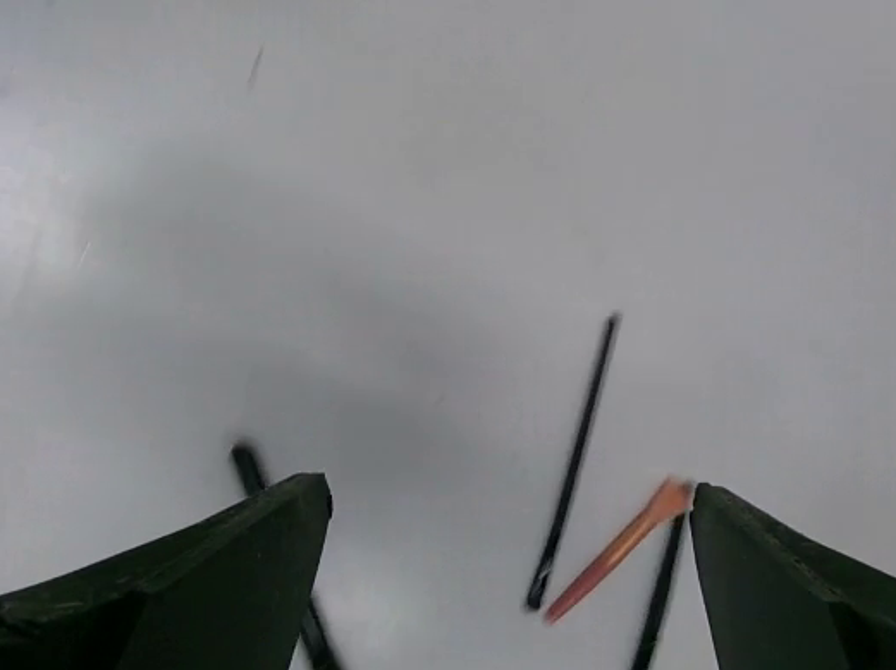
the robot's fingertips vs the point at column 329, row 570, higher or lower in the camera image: Higher.
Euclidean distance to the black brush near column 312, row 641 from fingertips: 0.217 m.
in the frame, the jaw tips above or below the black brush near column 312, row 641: Above.
